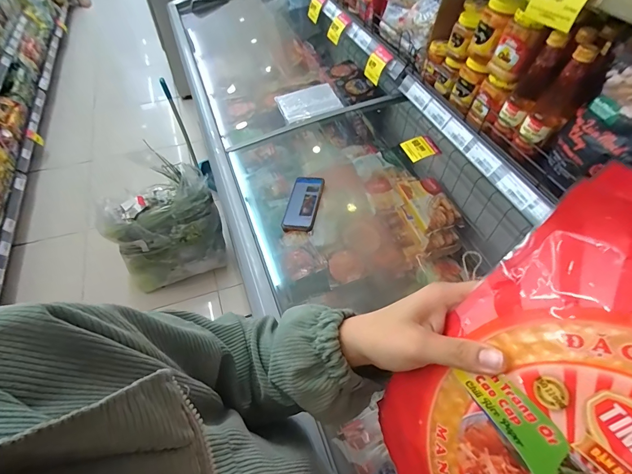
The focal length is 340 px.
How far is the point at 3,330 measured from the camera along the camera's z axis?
18.7 centimetres

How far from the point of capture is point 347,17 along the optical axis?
1225 millimetres

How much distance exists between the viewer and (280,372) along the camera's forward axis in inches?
11.53

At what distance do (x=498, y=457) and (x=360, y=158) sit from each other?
53.21 inches

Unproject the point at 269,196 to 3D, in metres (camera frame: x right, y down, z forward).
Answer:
(-0.195, -0.171, 1.413)

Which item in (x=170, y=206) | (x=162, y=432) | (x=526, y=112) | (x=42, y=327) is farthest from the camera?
(x=170, y=206)

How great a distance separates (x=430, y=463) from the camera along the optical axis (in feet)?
0.796

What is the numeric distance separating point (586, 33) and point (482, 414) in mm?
722

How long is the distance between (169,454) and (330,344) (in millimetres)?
141

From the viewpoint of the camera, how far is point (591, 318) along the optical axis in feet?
0.599

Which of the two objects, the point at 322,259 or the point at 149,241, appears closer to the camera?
the point at 322,259

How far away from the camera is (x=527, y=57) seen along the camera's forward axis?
2.073ft

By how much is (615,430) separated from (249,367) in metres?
0.280

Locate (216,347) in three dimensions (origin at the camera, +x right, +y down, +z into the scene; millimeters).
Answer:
(-91, 101, 307)

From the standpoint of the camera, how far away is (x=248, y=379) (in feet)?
1.104

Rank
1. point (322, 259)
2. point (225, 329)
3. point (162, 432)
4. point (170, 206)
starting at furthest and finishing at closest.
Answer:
point (170, 206)
point (322, 259)
point (225, 329)
point (162, 432)

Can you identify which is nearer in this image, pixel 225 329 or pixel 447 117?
pixel 225 329

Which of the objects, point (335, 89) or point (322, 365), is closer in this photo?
point (322, 365)

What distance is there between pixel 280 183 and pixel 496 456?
1.284 m

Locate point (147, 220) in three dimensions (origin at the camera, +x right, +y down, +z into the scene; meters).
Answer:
(-0.761, -0.074, 1.516)

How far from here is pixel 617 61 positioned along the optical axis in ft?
1.746

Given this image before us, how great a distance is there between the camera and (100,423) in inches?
5.63

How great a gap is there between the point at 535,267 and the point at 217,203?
6.609 ft
